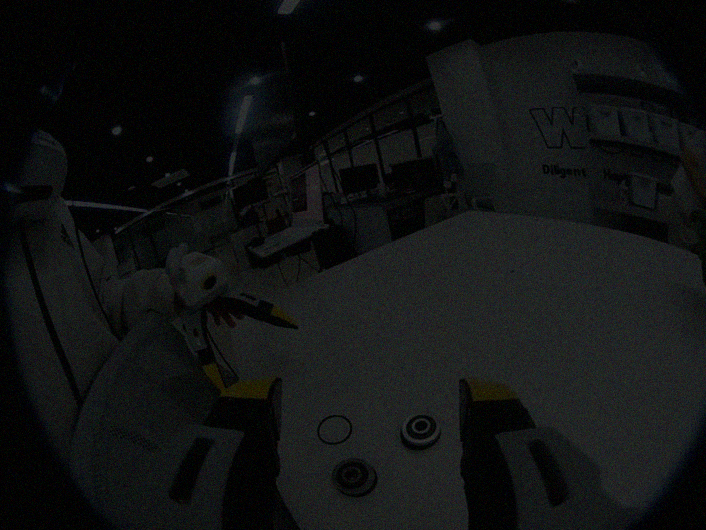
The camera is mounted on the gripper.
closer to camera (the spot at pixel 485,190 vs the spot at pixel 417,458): The spot at pixel 417,458.
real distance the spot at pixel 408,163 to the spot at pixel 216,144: 3.64 m.
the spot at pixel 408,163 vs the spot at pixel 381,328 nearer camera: The spot at pixel 381,328.
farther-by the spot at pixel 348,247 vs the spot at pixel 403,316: 2.42 m.
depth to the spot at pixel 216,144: 3.37 m.
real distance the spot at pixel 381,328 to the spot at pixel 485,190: 2.24 m.
